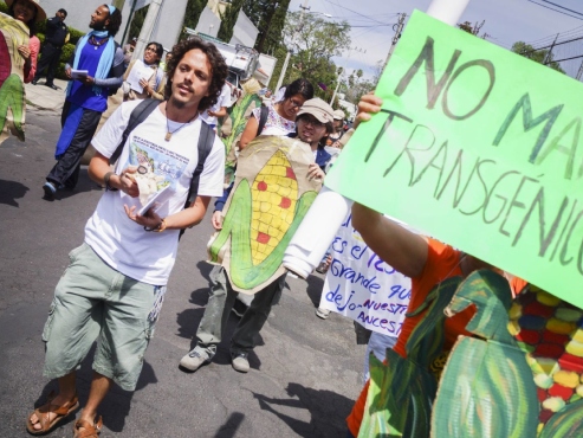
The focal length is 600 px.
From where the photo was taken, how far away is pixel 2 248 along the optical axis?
487 cm

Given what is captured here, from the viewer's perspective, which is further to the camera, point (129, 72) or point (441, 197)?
point (129, 72)

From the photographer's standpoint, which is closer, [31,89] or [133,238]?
[133,238]

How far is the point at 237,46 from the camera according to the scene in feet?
77.4

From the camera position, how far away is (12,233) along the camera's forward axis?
5245 millimetres

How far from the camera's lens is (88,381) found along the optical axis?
3.56 meters

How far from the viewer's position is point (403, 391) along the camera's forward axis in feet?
5.90

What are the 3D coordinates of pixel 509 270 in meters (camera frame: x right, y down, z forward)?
(0.58, 0.14, 1.62)

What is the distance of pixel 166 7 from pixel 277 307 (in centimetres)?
2756

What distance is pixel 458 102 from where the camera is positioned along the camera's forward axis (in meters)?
1.70

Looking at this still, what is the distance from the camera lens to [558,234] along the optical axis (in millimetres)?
1657

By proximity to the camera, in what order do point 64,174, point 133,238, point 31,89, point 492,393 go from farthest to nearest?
point 31,89 → point 64,174 → point 133,238 → point 492,393

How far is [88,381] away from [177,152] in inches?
61.8

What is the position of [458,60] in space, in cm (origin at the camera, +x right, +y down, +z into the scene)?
(47, -44, 170)

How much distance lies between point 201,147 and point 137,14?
82.1 feet

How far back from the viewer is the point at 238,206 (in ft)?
14.1

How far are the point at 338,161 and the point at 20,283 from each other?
136 inches

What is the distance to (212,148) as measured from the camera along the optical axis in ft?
10.0

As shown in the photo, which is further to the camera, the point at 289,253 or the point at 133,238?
the point at 133,238

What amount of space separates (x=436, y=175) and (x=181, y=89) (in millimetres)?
1614

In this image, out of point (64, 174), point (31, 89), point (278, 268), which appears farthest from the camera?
point (31, 89)

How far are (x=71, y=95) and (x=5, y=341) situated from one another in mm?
3981

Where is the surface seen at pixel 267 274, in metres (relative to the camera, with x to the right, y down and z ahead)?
(-0.16, 0.38, 4.12)
